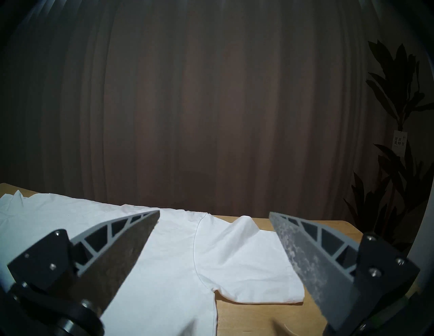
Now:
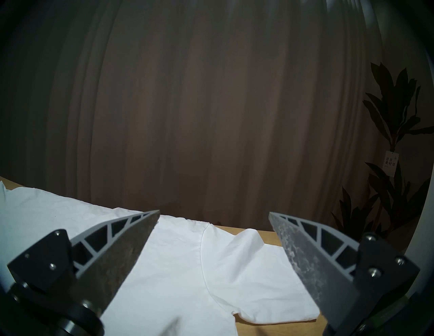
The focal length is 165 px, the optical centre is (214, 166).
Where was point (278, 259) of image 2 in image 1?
[271, 243]
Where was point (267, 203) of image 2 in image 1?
[277, 194]
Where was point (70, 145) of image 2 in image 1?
[83, 154]
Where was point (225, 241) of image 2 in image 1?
[220, 228]
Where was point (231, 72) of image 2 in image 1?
[227, 67]
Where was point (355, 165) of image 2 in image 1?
[365, 148]
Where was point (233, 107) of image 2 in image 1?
[233, 101]
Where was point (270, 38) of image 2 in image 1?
[263, 27]
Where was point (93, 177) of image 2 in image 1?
[108, 182]
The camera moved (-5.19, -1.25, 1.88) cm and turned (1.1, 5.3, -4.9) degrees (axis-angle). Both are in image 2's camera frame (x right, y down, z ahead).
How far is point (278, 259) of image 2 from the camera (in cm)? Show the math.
Same point in image 1: (271, 243)
Lens distortion: too large to triangulate
Depth by eye ~ 28.8 cm
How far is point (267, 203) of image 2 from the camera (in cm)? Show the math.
Same point in image 1: (277, 194)
Lens distortion: small
Corrected for the turn = (277, 194) rotated by (-1.1, -5.3, 4.9) degrees = (258, 201)
Parallax in x = 258 - 267 = -9 px, too small to triangulate
Depth by eye ~ 98.0 cm
